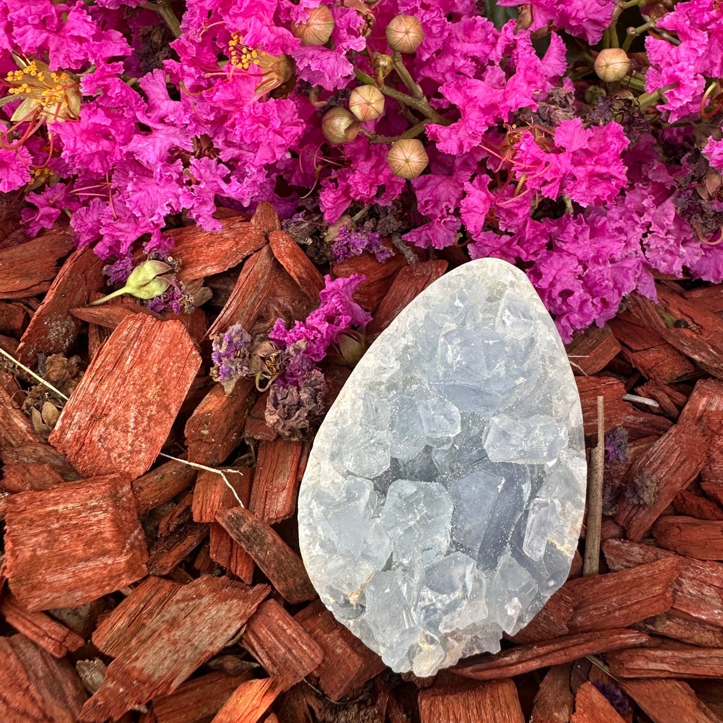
Input: How far are the splintered wood piece at (551, 652) and the flower bud at (144, 282) from each other?
a. 444 millimeters b. 285 millimeters c. 183 millimeters d. 117 millimeters
Output: d
Input: Is the splintered wood piece at (551, 652) less than 500 millimeters out from the lens?
a. No b. Yes
Output: b
Input: How far is the celestite geode at (447, 476) away from point (480, 110)?
a. 77 millimeters b. 140 millimeters c. 42 millimeters d. 255 millimeters
Output: a
Input: The celestite geode: more than 550 millimeters from the lens or not?
a. Yes b. No
Output: b
Input: Distance of the flower bud at (144, 282) from camera < 400 millimeters?
a. Yes b. No
Output: a
